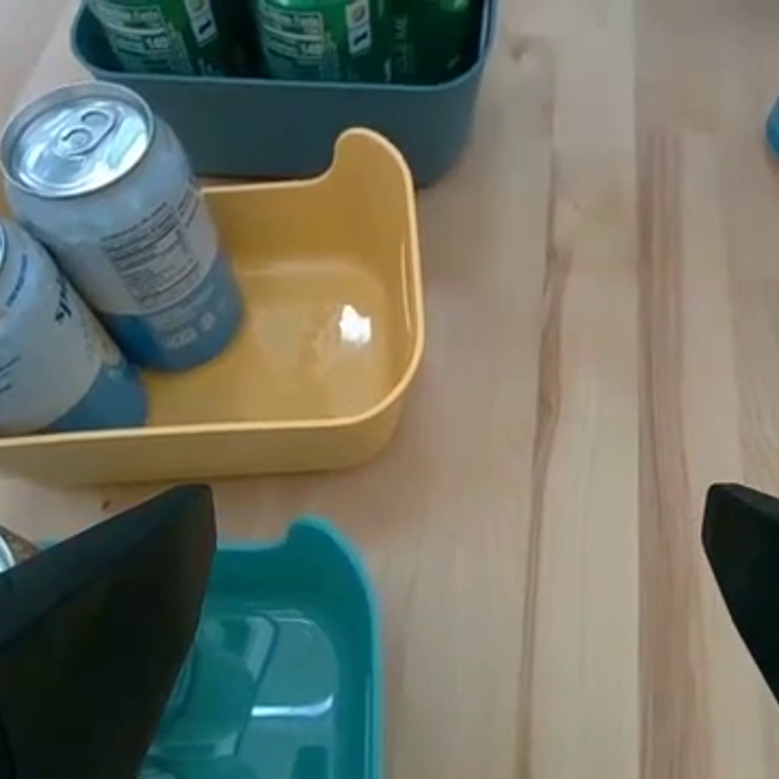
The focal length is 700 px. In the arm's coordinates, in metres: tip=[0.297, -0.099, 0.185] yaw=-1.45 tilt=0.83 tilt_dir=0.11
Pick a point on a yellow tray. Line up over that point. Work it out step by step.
Yellow tray: pixel (319, 228)
Going straight down, the gripper lands at: (433, 668)
Offset right in the picture: about -0.054 m
Offset up in the picture: about 0.203 m
Picture right, in the arm's axes = (cos(yaw), sin(yaw)) = (cos(-1.45), sin(-1.45)) = (0.121, -0.993)
Picture up, in the arm's axes = (-sin(yaw), cos(yaw)) = (0.993, 0.121)
Move = offset right * picture right + offset up * picture up = -0.054 * (0.121, -0.993) + 0.203 * (0.993, 0.121) = (0.195, 0.078) m
Target = tip + move = (0.297, -0.099) + (0.195, 0.078) = (0.492, -0.021) m
Length of the move = sqrt(0.195^2 + 0.078^2) = 0.210 m
Lined up before moving (within 0.02 m)? 0.210 >= 0.02, so no
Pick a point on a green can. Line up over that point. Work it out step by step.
Green can: pixel (323, 35)
Going straight down, the gripper lands at: (433, 668)
Offset right in the picture: about -0.047 m
Offset up in the picture: about 0.251 m
Picture right, in the arm's axes = (cos(yaw), sin(yaw)) = (cos(-1.45), sin(-1.45)) = (0.121, -0.993)
Picture up, in the arm's axes = (-sin(yaw), cos(yaw)) = (0.993, 0.121)
Move = offset right * picture right + offset up * picture up = -0.047 * (0.121, -0.993) + 0.251 * (0.993, 0.121) = (0.244, 0.077) m
Target = tip + move = (0.297, -0.099) + (0.244, 0.077) = (0.541, -0.022) m
Length of the move = sqrt(0.244^2 + 0.077^2) = 0.256 m
Lined up before moving (within 0.02 m)? 0.256 >= 0.02, so no
